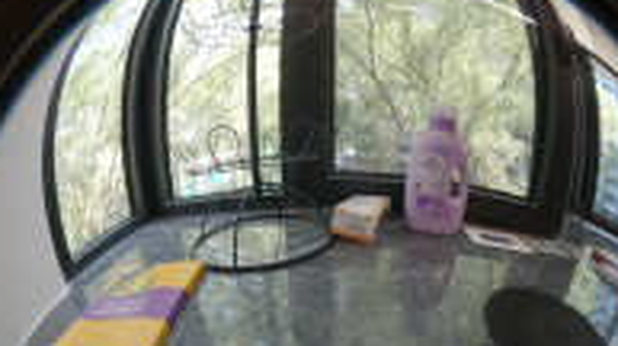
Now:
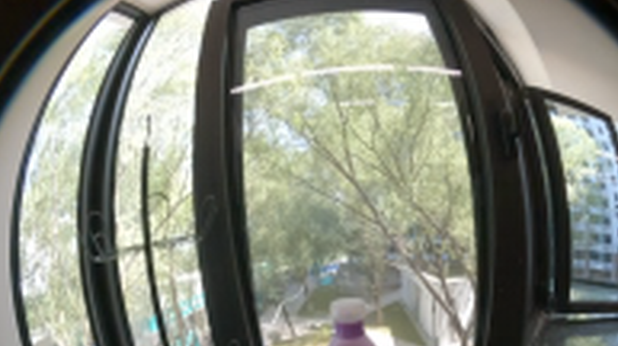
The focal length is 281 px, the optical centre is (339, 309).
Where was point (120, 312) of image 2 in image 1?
[161, 134]
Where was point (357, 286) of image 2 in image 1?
hidden
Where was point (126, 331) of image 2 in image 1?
[164, 154]
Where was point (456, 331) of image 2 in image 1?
[514, 176]
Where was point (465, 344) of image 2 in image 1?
[520, 190]
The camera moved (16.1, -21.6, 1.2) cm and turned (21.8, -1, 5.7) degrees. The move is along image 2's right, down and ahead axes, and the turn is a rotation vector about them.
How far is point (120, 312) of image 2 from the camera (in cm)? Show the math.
Match in image 1: (161, 134)
Lens distortion: too large to triangulate
Depth by eye: about 66.2 cm
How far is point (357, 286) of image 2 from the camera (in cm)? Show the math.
Match in image 1: hidden, so can't triangulate
Depth by eye: about 63.3 cm
